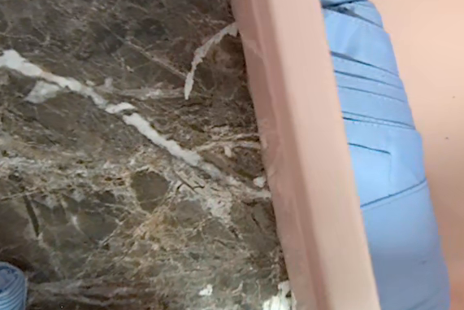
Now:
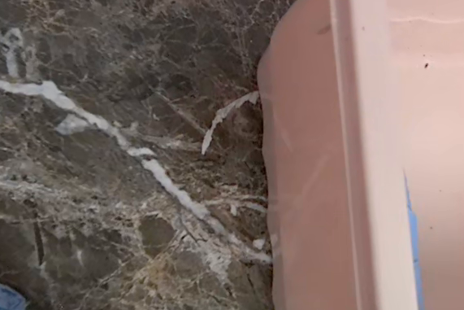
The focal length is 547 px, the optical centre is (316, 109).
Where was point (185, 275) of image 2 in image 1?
[187, 224]
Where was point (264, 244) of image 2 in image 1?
[264, 181]
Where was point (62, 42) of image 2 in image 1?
[16, 6]
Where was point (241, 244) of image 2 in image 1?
[241, 185]
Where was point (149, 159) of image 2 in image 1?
[130, 113]
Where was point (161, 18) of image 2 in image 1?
out of view
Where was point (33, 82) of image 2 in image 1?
out of view
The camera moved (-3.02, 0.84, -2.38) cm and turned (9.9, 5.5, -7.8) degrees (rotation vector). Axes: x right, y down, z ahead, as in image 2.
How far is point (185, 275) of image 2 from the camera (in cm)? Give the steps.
Same point in image 1: (187, 224)
Lens distortion: small, but non-square pixels can throw off triangulation
Depth by eye ≈ 25.7 cm
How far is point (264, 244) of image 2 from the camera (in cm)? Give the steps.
Same point in image 1: (264, 181)
Lens distortion: small, but non-square pixels can throw off triangulation
Depth by eye ≈ 27.6 cm
